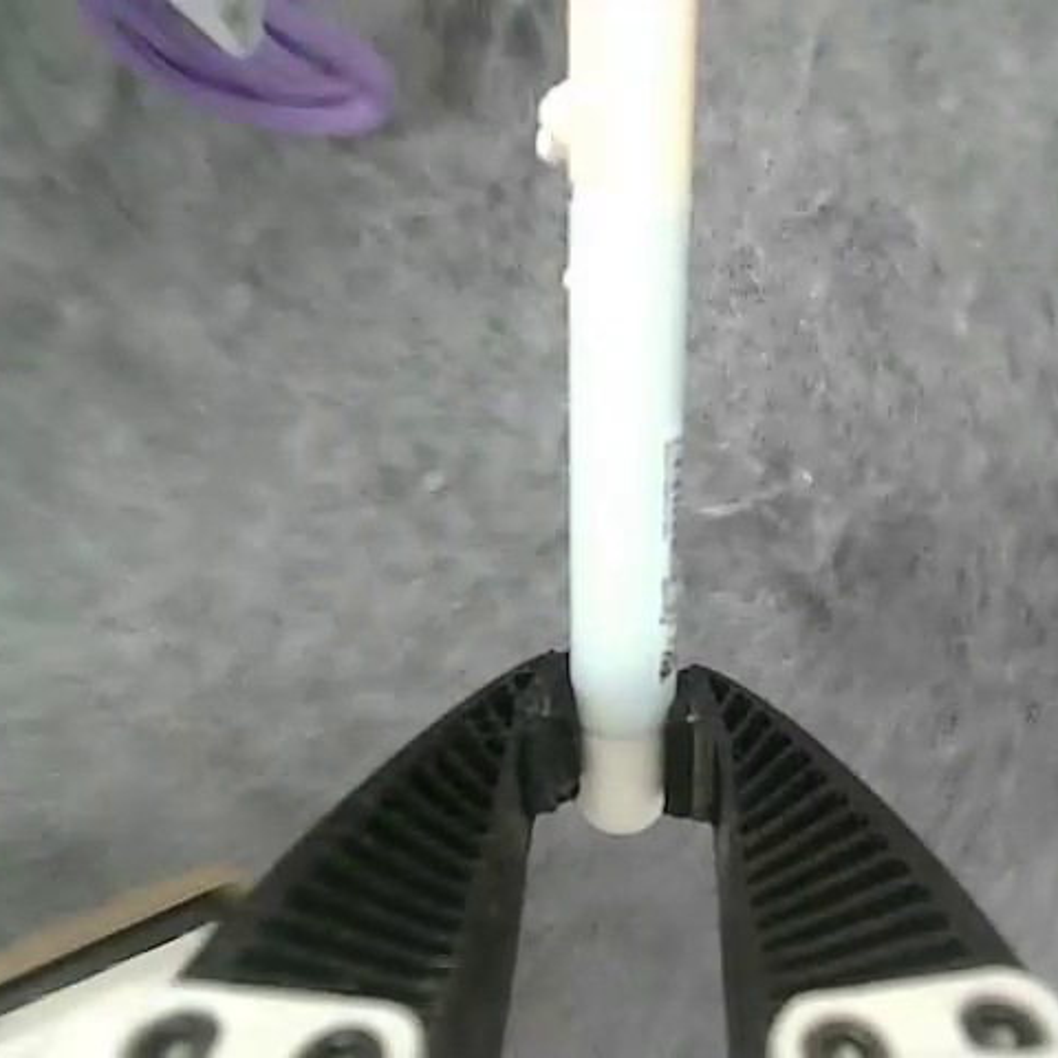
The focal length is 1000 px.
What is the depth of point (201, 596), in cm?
21.4
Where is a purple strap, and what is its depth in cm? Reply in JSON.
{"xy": [261, 62], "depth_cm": 19.7}
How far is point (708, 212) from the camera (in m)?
0.218
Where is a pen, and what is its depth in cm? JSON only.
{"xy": [627, 355], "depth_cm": 10.6}
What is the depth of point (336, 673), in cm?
22.0
